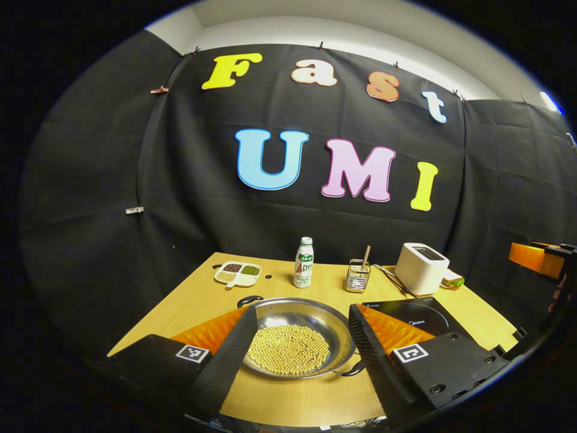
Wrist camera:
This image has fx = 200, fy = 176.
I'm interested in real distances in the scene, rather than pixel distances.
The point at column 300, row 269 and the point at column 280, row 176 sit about 45 centimeters from each other.
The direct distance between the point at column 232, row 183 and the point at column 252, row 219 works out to 20 centimeters.
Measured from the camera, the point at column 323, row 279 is 71 centimeters away.
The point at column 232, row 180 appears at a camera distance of 83 centimeters.
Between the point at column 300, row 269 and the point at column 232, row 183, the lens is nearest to the point at column 300, row 269.
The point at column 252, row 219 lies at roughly 87 centimeters from the camera.
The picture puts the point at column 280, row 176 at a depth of 82 centimeters.
